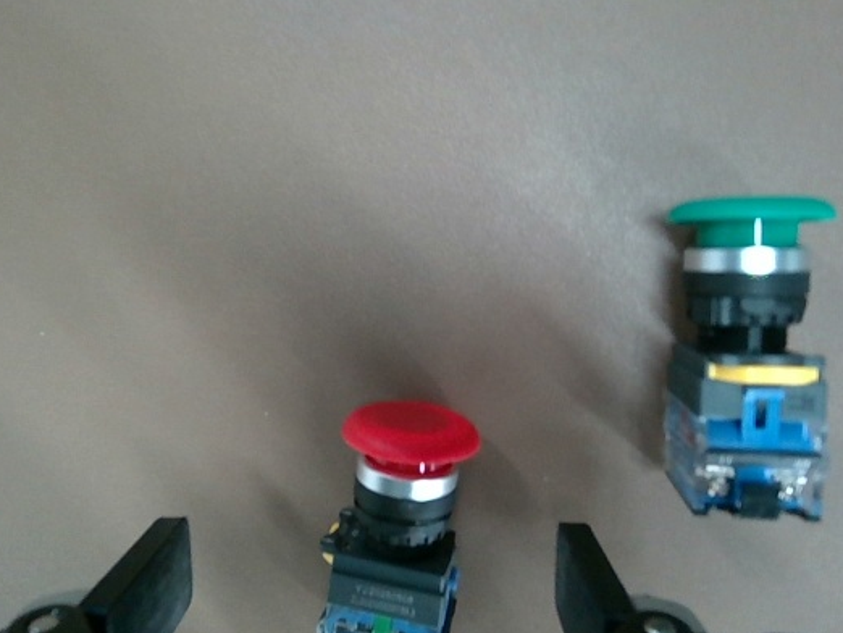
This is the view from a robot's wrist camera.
How far off is the green button near 745,220 from the fingertips in each gripper direction (mm)? Answer in a sentence. Answer: Shift 89 millimeters right, 83 millimeters up and 6 millimeters back.
In the camera's picture, would you move the gripper up or down to point at the red button near 411,436? Answer in a sentence. Answer: The gripper should go up.
how far left or right do the fingers have to go to be in line with the red button near 411,436
Use mm. Tell me briefly. Answer: Roughly 8 millimeters right.
What is the projected distance from the fingertips to the red button near 411,436 along the approach direction (mm)? Tell me briefly. Answer: Approximately 6 millimeters.
